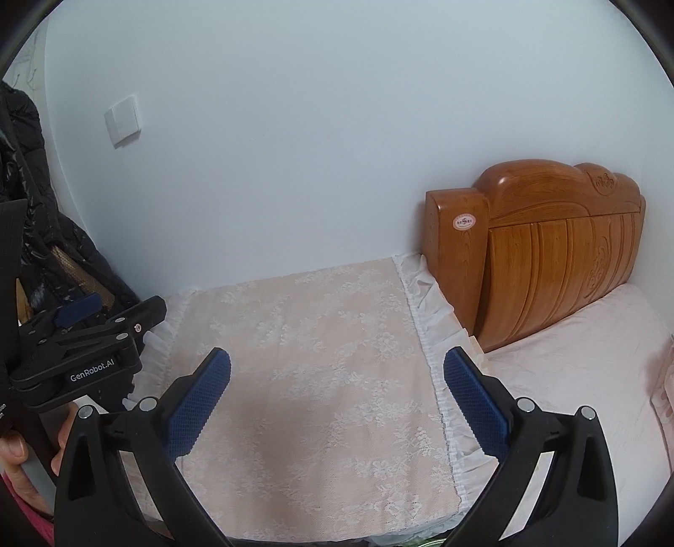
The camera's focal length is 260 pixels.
- Distance of the spot at [199, 111] from the lens? I need it in m. Tell me briefly.
- The depth of the spot at [199, 111] is 0.383 m.
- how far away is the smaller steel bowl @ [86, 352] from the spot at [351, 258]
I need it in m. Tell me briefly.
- This photo doesn't show any smaller steel bowl.
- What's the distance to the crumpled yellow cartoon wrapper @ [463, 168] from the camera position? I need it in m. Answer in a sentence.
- The camera can't see the crumpled yellow cartoon wrapper from here.
- Locate a wooden headboard and estimate the distance from the camera (m).
- [547, 252], 0.546 m
